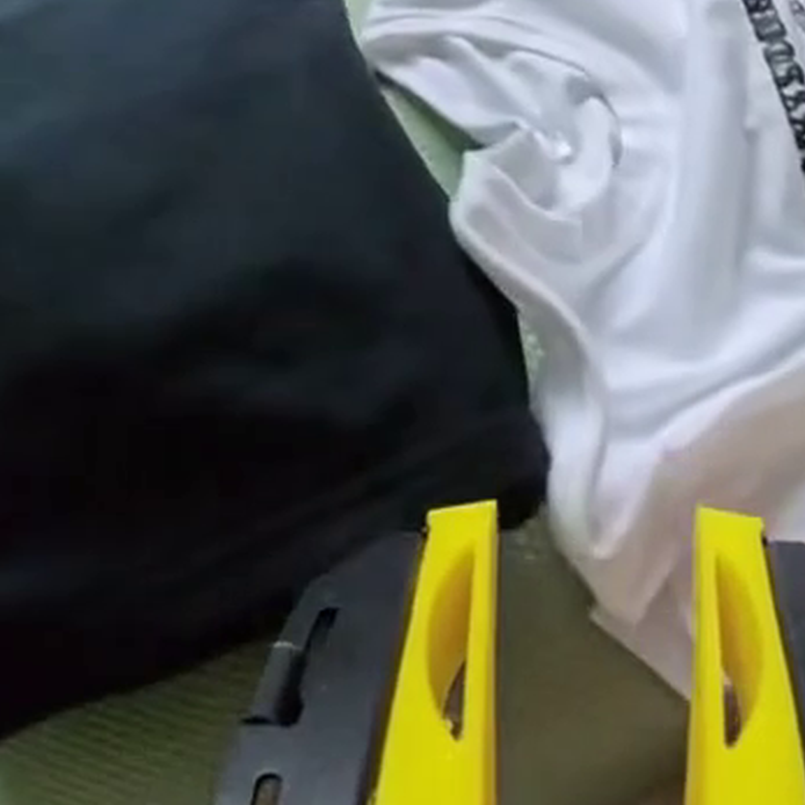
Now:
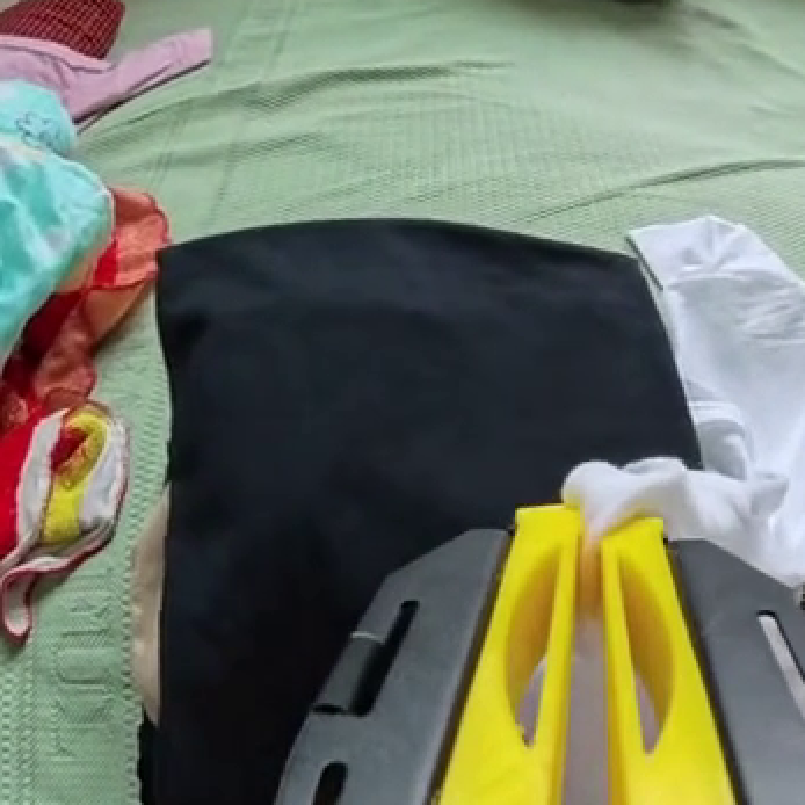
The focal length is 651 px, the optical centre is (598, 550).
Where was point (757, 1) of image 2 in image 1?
out of view
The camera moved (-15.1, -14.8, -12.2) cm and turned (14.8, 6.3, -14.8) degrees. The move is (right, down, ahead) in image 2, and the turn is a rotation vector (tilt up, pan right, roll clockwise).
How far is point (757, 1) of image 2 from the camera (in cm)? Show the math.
Same point in image 1: out of view, so can't triangulate
Estimated depth ≈ 100.1 cm
